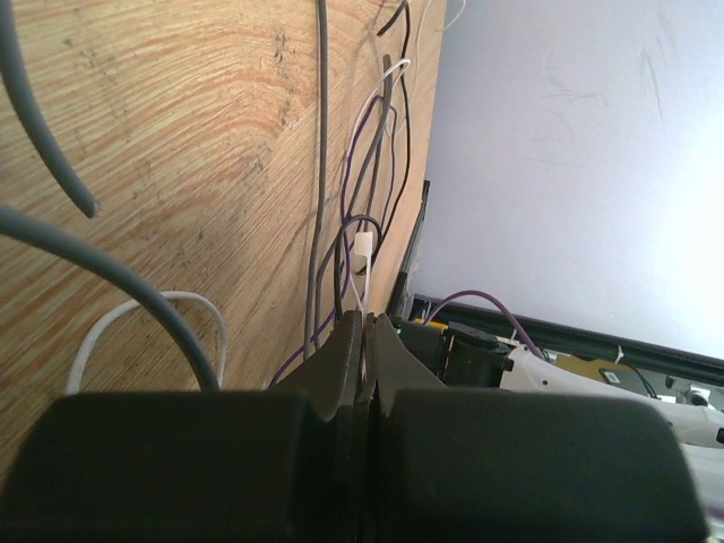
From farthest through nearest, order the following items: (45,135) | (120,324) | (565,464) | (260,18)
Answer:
(260,18) > (120,324) > (45,135) > (565,464)

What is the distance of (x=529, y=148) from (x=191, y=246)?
0.643 meters

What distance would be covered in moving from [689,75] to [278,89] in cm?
62.7

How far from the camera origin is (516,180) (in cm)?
69.2

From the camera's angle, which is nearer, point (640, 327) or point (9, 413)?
point (9, 413)

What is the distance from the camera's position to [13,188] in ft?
0.208

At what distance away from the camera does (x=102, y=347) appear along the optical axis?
0.287ft

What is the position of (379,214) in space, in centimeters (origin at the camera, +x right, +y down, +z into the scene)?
(1.4, -4.7, 35.7)

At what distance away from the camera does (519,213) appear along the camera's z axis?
72.5cm

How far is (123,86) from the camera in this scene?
7.9 cm

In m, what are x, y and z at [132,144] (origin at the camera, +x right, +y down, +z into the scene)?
(-0.044, -0.025, 0.084)

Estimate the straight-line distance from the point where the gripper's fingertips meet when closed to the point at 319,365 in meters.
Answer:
0.055

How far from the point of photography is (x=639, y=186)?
64.9cm

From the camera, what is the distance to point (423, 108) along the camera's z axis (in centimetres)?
48.0

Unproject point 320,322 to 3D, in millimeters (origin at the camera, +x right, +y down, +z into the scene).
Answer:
(-23, 28, 246)

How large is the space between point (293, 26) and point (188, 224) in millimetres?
77

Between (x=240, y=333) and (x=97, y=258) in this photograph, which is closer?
(x=97, y=258)

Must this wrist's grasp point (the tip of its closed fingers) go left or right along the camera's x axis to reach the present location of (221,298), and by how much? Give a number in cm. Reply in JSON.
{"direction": "left", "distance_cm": 3.6}

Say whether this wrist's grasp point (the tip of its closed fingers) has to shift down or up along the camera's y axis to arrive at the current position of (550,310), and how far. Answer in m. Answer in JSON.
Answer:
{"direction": "down", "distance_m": 0.053}

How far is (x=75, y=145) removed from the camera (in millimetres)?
72

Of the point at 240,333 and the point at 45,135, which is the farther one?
the point at 240,333

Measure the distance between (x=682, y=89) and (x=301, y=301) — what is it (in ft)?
2.010

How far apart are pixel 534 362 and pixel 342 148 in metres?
0.350

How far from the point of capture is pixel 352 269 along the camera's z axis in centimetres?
30.5

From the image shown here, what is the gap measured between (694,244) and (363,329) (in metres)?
0.762

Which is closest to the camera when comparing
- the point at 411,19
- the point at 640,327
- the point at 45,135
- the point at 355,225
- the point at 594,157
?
the point at 45,135

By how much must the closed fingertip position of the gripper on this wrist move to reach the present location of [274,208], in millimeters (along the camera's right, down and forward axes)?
(-25, -40, 6)
